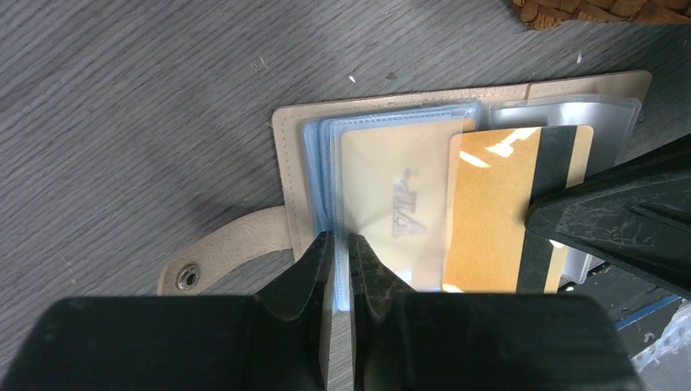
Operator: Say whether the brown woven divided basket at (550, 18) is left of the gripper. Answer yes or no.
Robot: No
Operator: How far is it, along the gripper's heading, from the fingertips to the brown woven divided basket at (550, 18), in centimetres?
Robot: Approximately 4.9 centimetres.
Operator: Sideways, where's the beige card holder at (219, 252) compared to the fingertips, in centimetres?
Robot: 4.6 centimetres to the left or so.
